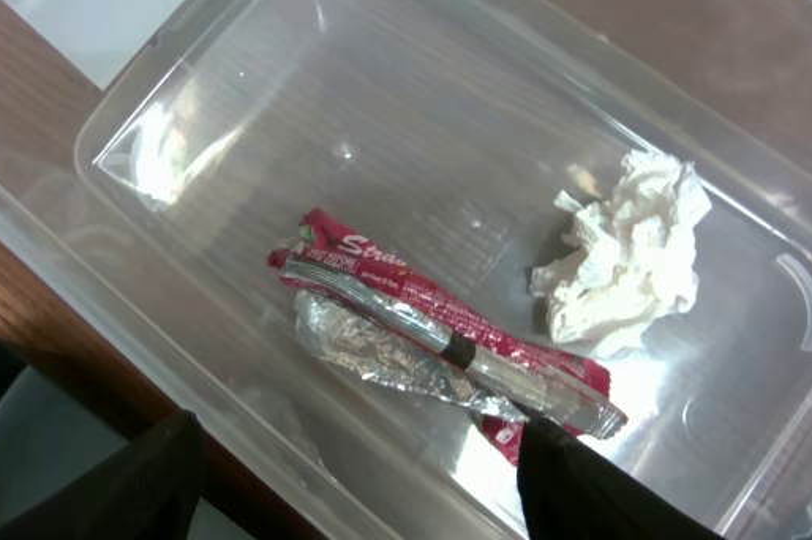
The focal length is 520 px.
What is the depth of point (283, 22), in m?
0.239
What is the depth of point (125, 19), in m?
0.204
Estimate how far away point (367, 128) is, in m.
0.229
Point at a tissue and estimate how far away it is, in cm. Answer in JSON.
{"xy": [623, 281], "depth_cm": 17.4}
